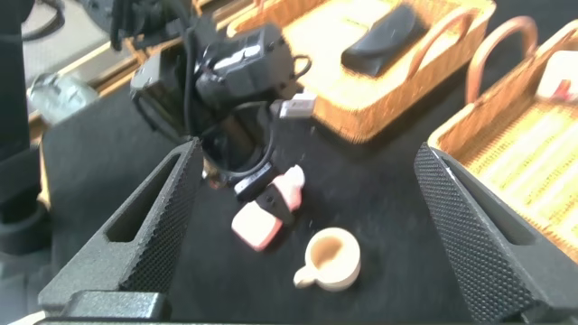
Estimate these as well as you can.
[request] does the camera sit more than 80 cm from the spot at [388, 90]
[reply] No.
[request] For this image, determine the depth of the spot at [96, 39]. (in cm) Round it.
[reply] 226 cm.
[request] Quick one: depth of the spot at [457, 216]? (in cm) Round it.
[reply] 9 cm.
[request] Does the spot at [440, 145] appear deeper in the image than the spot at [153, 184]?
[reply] Yes.
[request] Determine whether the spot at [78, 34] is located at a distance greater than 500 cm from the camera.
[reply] No.
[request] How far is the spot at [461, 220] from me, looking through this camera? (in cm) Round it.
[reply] 9 cm.
